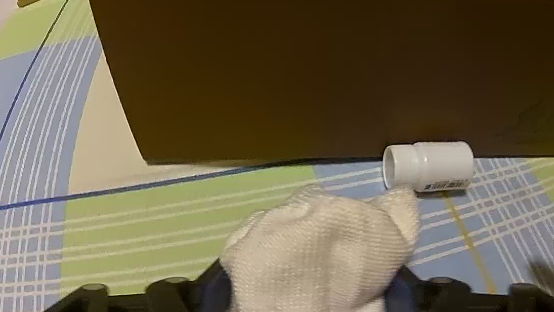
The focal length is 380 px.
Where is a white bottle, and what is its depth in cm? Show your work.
Pixel: (427, 166)
Endpoints: (427, 141), (428, 193)
Span in pixels = sqrt((428 - 427)^2 + (193 - 141)^2) = 52 px
Physical span: about 2.8 cm
Distance from the camera = focal length * physical span / span in pixels = 380 * 2.8 / 52 = 20.5 cm
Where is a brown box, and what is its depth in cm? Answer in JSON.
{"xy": [369, 52], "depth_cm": 15.3}
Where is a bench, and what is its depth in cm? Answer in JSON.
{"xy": [15, 204], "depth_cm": 17.8}
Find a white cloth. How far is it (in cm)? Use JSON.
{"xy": [319, 255], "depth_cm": 11.7}
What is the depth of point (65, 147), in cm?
20.6
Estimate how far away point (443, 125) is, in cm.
19.6
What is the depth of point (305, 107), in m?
0.178
